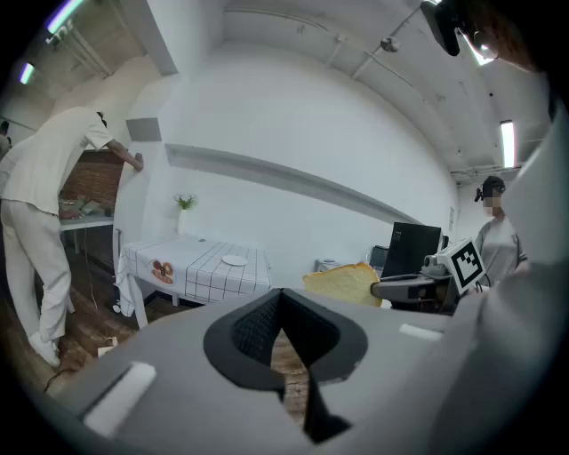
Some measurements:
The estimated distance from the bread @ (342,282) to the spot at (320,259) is 117 centimeters.
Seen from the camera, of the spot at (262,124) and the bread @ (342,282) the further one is the spot at (262,124).
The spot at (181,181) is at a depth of 99 centimeters.
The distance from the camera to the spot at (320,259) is 133 centimeters.
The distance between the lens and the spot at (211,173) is 104 centimeters.
